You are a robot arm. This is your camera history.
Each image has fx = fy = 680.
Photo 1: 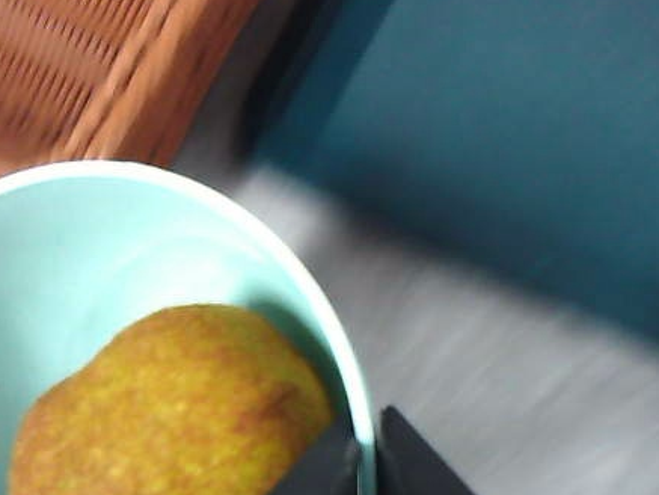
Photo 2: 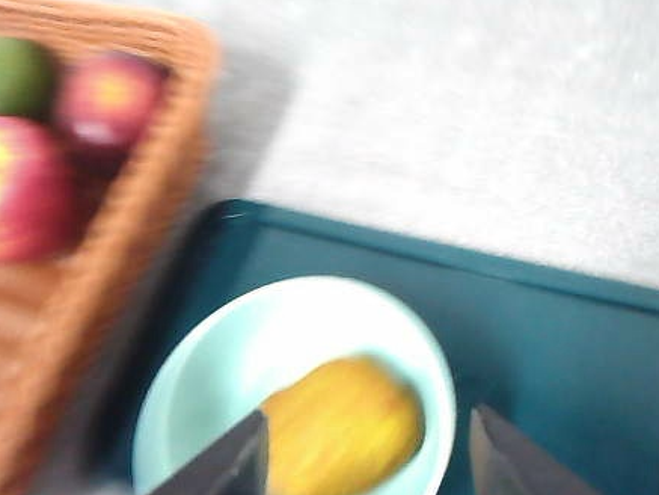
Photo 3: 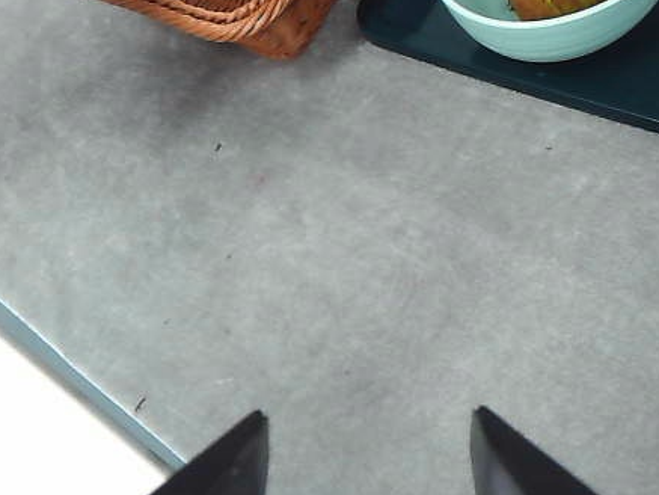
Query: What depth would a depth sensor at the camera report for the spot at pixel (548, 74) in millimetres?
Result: 344
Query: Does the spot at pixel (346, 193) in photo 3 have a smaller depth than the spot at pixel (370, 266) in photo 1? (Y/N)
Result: N
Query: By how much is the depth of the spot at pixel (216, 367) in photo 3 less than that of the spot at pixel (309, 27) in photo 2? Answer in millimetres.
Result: 71
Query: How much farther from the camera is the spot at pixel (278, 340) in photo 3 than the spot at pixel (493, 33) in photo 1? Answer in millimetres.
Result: 106
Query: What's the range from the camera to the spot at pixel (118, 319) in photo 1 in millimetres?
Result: 165
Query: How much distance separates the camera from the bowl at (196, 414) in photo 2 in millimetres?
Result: 288
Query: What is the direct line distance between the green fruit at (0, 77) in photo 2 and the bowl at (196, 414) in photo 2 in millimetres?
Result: 218
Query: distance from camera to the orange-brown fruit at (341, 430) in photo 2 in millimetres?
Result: 264
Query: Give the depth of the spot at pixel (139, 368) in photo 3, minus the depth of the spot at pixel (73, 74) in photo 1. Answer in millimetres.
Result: 83
